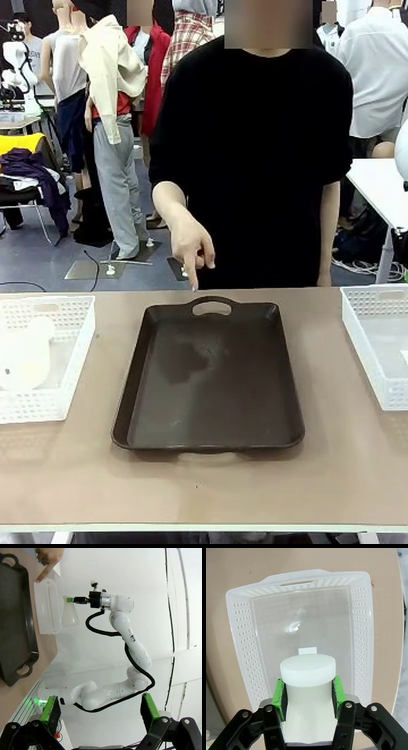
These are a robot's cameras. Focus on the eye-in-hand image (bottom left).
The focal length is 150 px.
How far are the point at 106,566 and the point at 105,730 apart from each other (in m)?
2.058

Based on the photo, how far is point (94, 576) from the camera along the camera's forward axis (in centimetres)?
144.5

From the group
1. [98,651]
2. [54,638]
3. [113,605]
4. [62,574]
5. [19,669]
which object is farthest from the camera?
[98,651]

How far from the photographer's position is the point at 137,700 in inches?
71.01

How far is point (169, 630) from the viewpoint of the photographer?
160.8 cm

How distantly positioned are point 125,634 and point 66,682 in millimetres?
1264

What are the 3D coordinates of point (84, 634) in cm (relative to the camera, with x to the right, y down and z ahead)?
(-17.9, -15.7, 163.7)

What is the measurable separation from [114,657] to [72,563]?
1122 mm

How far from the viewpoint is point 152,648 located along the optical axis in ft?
5.473

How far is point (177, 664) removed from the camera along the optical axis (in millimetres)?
1711

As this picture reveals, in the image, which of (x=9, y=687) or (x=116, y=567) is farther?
(x=116, y=567)

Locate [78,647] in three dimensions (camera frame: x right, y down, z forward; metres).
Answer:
(-0.244, -0.017, 1.680)

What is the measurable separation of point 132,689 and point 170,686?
3.401 feet

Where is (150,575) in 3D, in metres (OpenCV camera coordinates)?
(0.526, -0.780, 1.444)

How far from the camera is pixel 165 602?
1521 millimetres

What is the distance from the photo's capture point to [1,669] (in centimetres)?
34.0

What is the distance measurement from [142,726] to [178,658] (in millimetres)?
1092

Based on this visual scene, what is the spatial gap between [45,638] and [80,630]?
33.39 inches

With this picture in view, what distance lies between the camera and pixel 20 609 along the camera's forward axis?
0.516 meters

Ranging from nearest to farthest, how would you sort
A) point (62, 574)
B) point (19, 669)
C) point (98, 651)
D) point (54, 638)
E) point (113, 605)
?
point (19, 669), point (113, 605), point (54, 638), point (62, 574), point (98, 651)

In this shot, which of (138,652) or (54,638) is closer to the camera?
(138,652)

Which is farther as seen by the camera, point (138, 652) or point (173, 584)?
point (173, 584)

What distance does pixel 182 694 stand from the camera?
1863 millimetres
